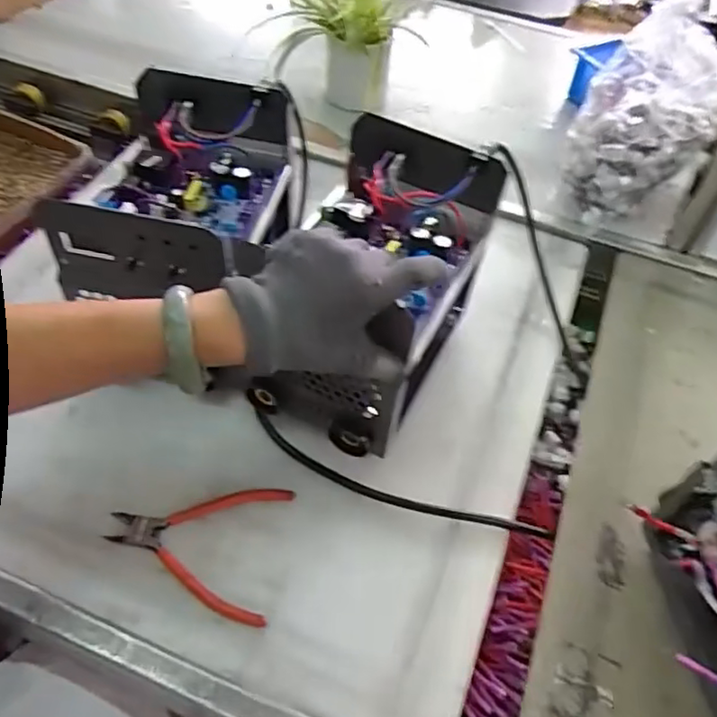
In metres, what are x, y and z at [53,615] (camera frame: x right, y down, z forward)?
(-0.229, 0.193, 0.483)

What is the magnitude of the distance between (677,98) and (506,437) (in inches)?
17.17

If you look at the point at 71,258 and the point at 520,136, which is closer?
the point at 71,258

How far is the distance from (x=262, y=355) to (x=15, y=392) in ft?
0.52

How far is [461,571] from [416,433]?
14.7 centimetres

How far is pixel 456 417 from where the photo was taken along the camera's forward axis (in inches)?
25.56

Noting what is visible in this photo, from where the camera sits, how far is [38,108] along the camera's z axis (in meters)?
0.97

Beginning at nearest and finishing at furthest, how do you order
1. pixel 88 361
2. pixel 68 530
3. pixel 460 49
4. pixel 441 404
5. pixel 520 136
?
pixel 88 361, pixel 68 530, pixel 441 404, pixel 520 136, pixel 460 49

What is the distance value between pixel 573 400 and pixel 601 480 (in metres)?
0.11

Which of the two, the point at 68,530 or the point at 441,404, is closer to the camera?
the point at 68,530

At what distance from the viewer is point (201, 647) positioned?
47.9 cm

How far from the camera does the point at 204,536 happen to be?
527 mm

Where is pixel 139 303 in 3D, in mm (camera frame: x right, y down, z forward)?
(-142, -36, 418)

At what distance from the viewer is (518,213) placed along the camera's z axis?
33.58 inches

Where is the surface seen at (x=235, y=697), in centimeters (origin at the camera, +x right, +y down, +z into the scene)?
(-8.7, 24.0, 45.5)

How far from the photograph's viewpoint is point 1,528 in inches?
20.45

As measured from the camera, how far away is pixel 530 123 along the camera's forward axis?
999 mm

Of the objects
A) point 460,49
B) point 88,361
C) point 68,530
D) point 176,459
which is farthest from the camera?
point 460,49

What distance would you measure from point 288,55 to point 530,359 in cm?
62.4

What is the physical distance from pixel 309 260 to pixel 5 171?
27.33 inches

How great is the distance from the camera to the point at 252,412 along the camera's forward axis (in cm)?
60.8

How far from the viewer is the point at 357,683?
1.571 ft

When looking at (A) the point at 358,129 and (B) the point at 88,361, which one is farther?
(A) the point at 358,129
